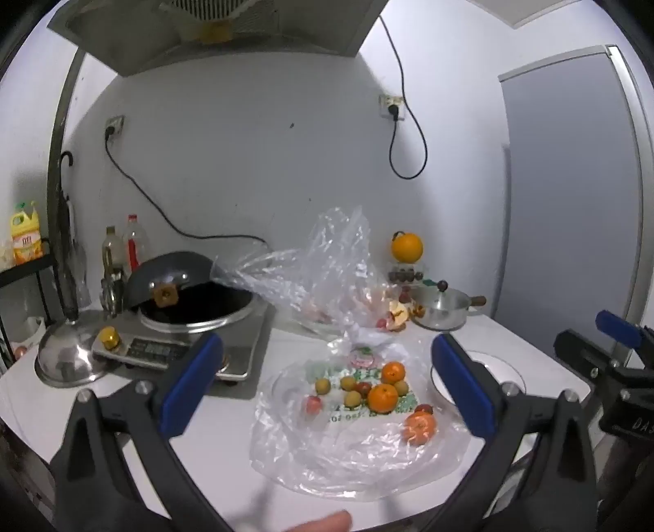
[request] Where along the depth axis is the point at 367,69, counting from the camera, in millimeters?
[reply] 665mm, roughly.
[request] At what distance from the camera does the point at 270,85 appear, in millimeters?
[reply] It's 637mm away.
[request] From the camera's point of view, which is nearer: the point at 166,262 or the point at 195,353?
[reply] The closer one is the point at 195,353.
[request] Do you think the point at 444,248 or the point at 306,113 is closer to the camera?
[reply] Going with the point at 306,113.
